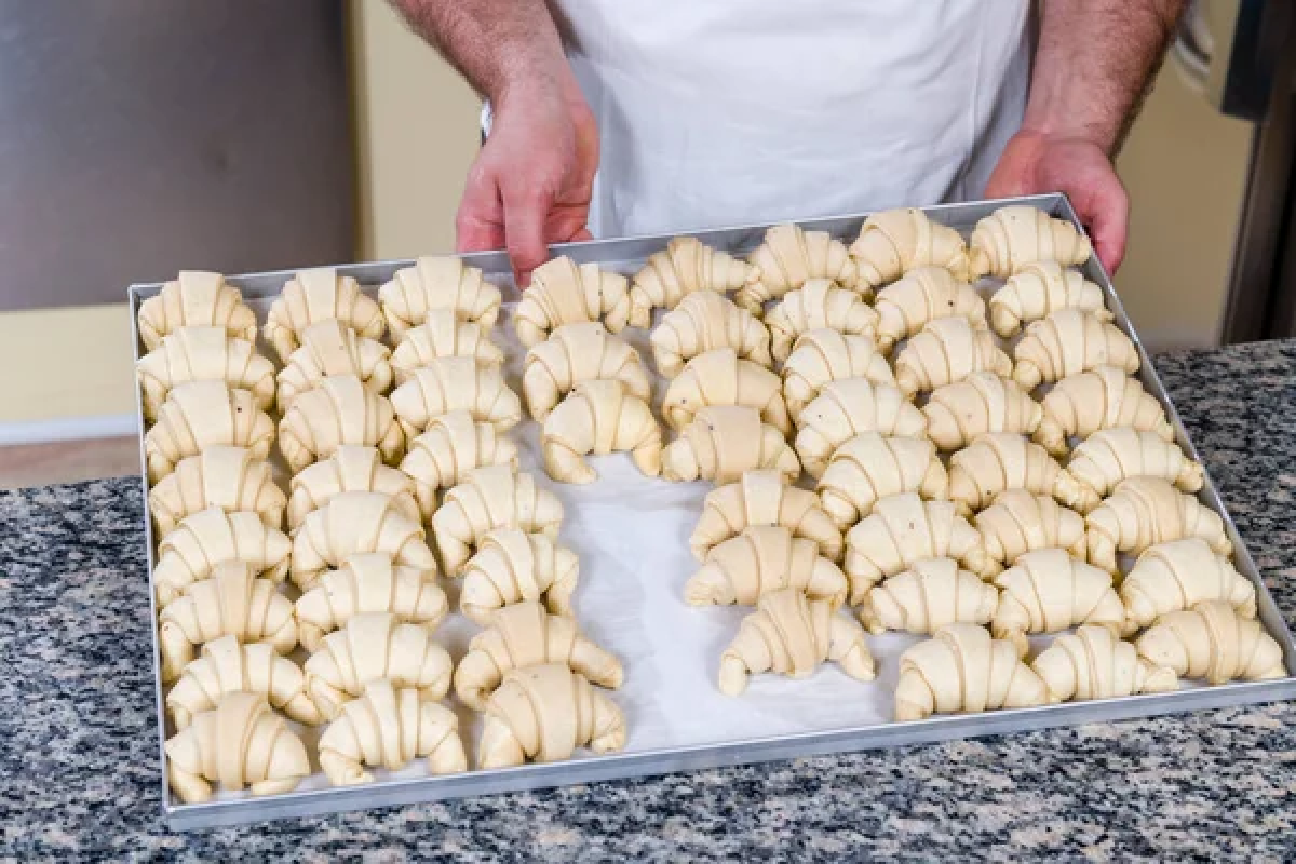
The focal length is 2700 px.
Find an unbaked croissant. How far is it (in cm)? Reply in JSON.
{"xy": [765, 571], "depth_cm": 173.1}
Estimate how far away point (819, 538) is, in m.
1.774
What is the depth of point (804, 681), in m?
1.705
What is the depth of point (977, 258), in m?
1.994
